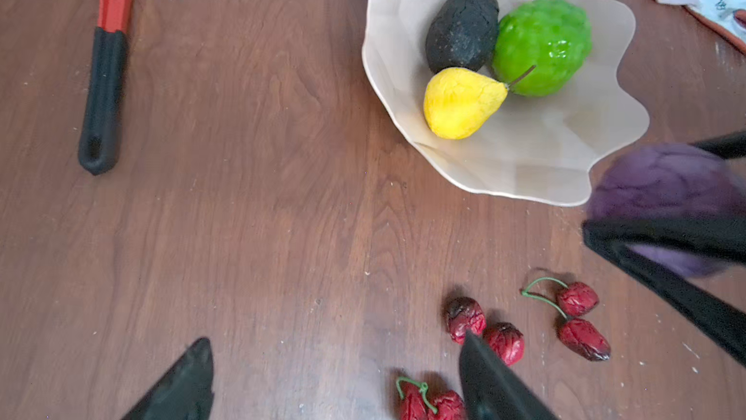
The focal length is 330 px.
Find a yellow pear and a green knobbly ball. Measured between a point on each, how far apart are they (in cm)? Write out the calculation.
Yellow pear: pixel (460, 102), depth ≈ 24.9 cm
Green knobbly ball: pixel (542, 44), depth ≈ 26.2 cm
Gap in the image plane ≈ 8.4 cm
Depth gap = 26.2 - 24.9 = 1.3 cm
Distance = √(gap in the image plane² + depth gap²) = √(8.4² + 1.3²) = 8.5 cm
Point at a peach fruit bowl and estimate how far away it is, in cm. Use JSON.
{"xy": [535, 155], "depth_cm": 27.8}
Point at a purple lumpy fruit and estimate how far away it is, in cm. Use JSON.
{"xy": [665, 186], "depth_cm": 15.2}
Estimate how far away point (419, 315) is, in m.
0.269
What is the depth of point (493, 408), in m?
0.074
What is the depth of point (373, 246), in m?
0.275
